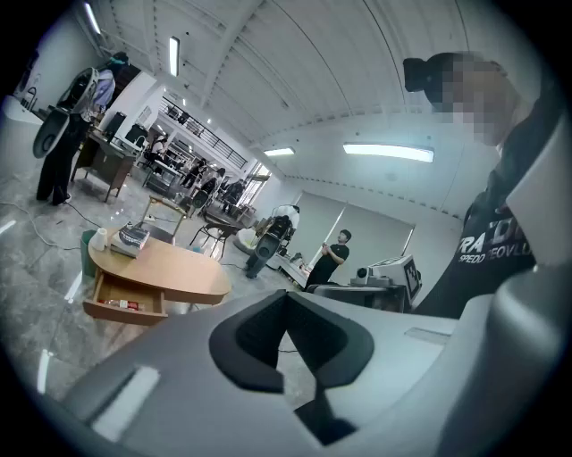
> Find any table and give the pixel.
(180, 269)
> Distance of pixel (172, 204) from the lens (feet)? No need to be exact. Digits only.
4
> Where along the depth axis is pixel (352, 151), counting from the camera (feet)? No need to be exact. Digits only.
6
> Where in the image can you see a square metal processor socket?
not in this picture
